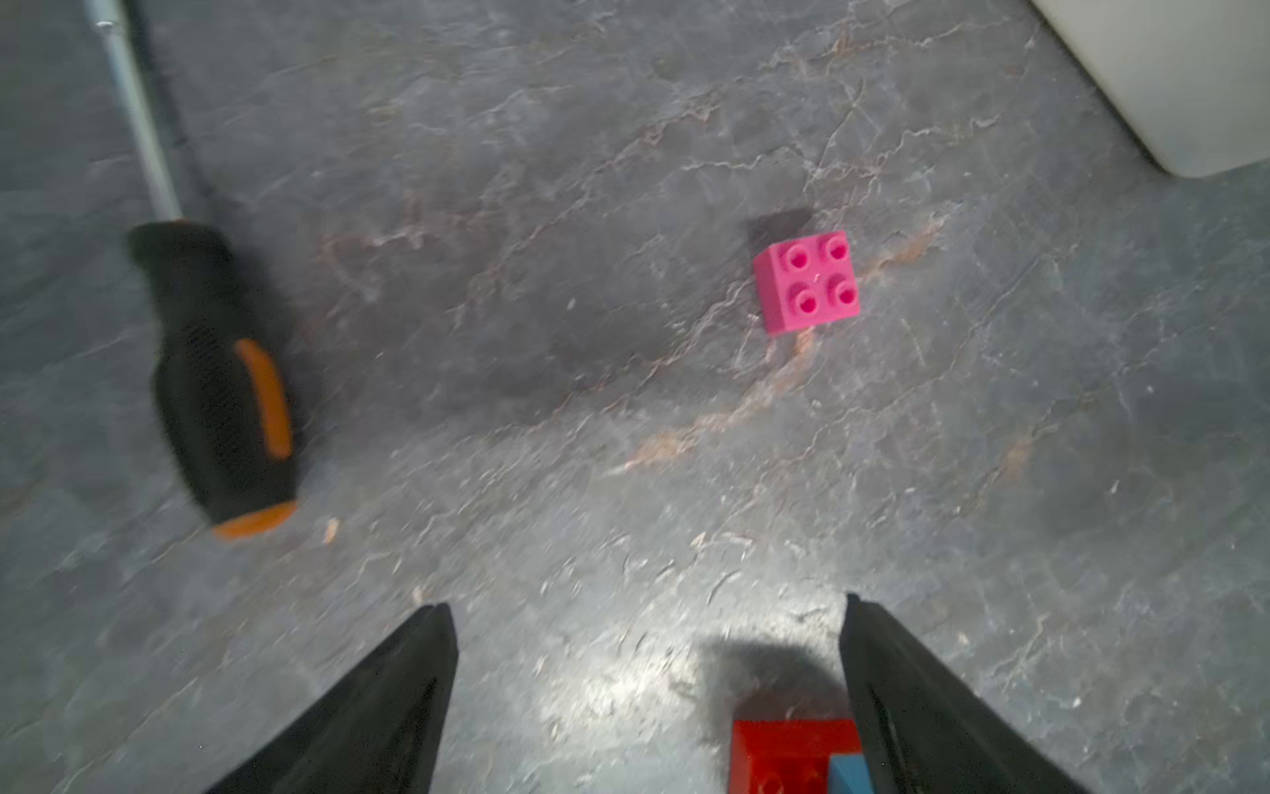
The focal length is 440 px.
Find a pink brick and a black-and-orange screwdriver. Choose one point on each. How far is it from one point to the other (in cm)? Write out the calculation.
Pink brick: pixel (807, 282), depth ≈ 14.9 cm
Black-and-orange screwdriver: pixel (219, 372), depth ≈ 11.0 cm
Gap across the image ≈ 16.4 cm
Depth gap = 14.9 − 11.0 = 3.9 cm
Total distance = √(gap across the image² + depth gap²) = √(16.4² + 3.9²) = 16.9 cm
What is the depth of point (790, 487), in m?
0.156
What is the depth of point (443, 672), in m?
0.092
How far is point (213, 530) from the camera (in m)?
0.117
